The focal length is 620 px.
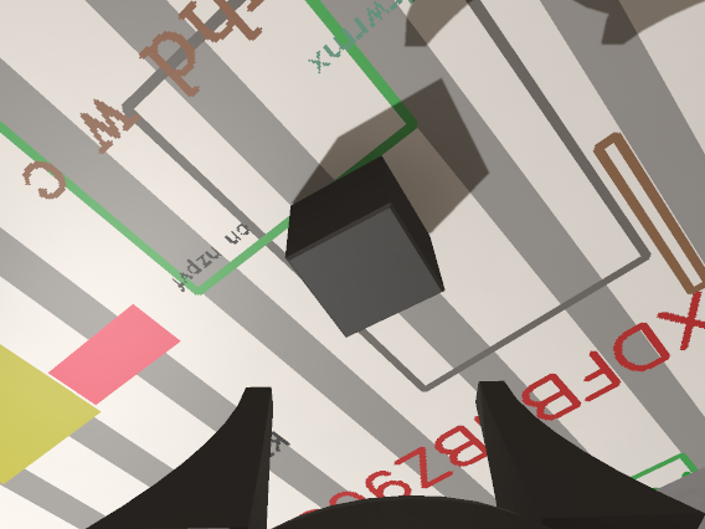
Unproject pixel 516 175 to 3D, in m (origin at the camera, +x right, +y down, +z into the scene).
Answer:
(0.057, -0.031, 0.217)

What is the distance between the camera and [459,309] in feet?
0.81

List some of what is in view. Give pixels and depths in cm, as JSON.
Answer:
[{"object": "block", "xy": [363, 248], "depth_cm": 18.8}]

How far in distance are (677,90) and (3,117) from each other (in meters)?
0.22

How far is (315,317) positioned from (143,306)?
67 millimetres

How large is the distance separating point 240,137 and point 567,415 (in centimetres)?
18.9

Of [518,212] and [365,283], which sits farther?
[518,212]

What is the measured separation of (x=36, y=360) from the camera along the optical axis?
10.01 inches

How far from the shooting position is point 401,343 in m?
0.26

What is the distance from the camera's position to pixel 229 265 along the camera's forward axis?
23.3 centimetres

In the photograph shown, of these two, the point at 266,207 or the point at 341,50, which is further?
the point at 266,207

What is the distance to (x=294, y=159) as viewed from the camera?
0.21m

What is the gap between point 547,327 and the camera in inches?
9.99

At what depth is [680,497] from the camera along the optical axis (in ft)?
5.67

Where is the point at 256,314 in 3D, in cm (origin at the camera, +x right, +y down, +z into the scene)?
(-3.8, 2.0, 24.5)

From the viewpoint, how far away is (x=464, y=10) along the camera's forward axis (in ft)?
0.61

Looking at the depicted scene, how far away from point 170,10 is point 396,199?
0.09 meters
